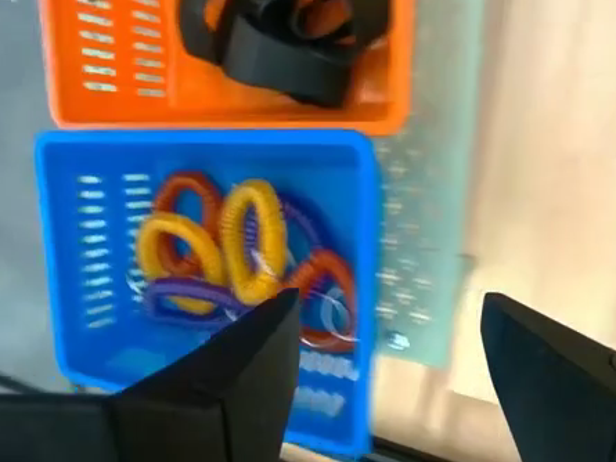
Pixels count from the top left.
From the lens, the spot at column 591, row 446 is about six centimetres away.
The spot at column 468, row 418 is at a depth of thirty-three centimetres.
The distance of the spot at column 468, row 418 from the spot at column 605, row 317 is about twelve centimetres.
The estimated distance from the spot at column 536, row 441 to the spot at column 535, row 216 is twenty-five centimetres.
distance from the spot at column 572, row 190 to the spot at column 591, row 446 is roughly twenty-seven centimetres
